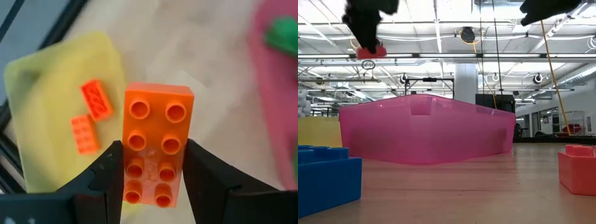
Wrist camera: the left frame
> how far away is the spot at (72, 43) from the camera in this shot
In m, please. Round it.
That's 0.29m.
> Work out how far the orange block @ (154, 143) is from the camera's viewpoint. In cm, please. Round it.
10cm.
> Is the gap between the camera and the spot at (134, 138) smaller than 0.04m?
No.
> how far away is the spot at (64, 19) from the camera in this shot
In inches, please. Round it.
Depth: 14in.
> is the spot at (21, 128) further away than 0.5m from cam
No.
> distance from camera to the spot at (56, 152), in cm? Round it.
Maybe 36cm.
